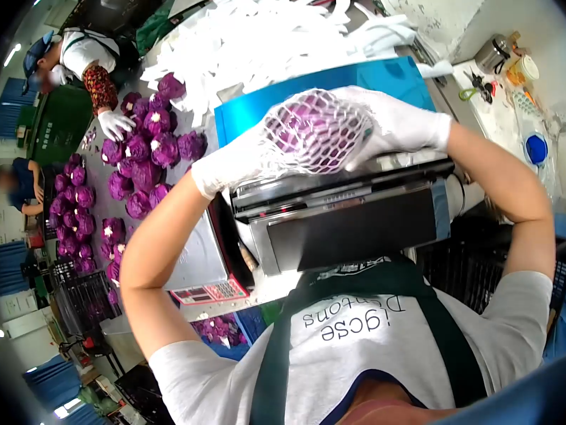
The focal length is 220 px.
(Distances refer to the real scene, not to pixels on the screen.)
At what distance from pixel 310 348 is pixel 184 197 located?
8.91 inches

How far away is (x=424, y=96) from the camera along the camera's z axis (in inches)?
13.38

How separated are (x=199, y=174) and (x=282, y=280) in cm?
52.3

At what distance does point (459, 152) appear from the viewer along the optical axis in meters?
0.169

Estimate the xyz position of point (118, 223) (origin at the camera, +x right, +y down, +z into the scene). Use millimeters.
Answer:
(-722, 48, 746)

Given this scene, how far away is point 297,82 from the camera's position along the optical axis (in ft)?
1.418

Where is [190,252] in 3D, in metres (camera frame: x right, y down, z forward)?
(-0.267, 0.113, 0.579)

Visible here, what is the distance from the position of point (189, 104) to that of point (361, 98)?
65.8cm

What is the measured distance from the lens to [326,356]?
0.194m

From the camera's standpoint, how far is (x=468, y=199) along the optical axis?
43.1 centimetres

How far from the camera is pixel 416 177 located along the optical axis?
1.306 ft

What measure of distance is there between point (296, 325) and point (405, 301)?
0.461 ft

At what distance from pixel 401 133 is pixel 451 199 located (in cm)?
45.7

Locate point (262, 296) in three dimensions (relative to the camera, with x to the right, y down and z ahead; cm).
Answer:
(-6.9, 27.0, 66.3)

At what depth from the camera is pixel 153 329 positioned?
19.1cm

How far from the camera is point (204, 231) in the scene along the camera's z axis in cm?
56.4

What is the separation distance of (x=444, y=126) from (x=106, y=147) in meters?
0.956

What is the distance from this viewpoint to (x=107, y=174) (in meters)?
0.844
